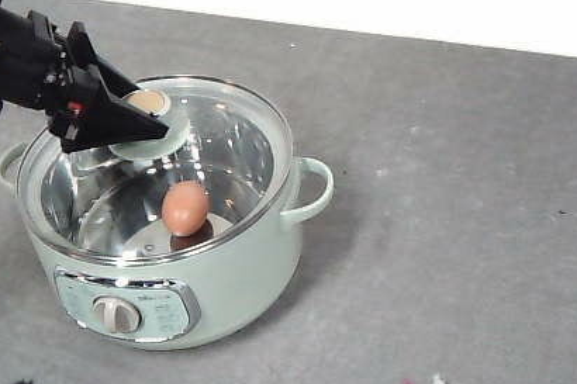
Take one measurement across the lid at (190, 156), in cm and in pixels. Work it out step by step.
Physical span: about 23.3 cm
Opposite edges: (37, 235), (278, 112)
Span in pixels = sqrt((278 - 37)^2 + (235 - 112)^2) = 271 px
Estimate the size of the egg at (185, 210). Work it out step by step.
Physical span: about 5.0 cm
Opposite edges: (185, 182), (185, 235)
Span in pixels = 235 - 182 = 53 px
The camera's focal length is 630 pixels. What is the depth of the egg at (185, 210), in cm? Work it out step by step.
Distance = focal length * physical span / span in pixels = 630 * 5.0 / 53 = 59.4 cm
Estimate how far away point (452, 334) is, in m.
0.56
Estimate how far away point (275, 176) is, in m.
0.53
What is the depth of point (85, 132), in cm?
47.8
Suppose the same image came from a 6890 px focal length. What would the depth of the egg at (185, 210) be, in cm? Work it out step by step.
Distance = focal length * physical span / span in pixels = 6890 * 5.0 / 53 = 650.0 cm
